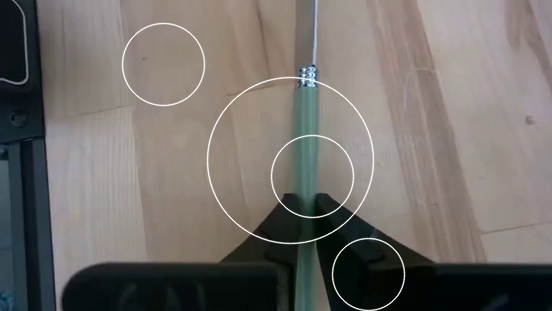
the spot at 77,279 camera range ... 3.5 cm.
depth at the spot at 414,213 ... 9.7 cm.
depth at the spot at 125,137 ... 10.5 cm.
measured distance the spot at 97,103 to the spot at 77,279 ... 9.2 cm.
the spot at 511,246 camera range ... 9.4 cm.
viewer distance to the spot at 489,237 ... 9.4 cm.
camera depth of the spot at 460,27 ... 9.9 cm.
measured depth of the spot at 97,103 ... 10.7 cm.
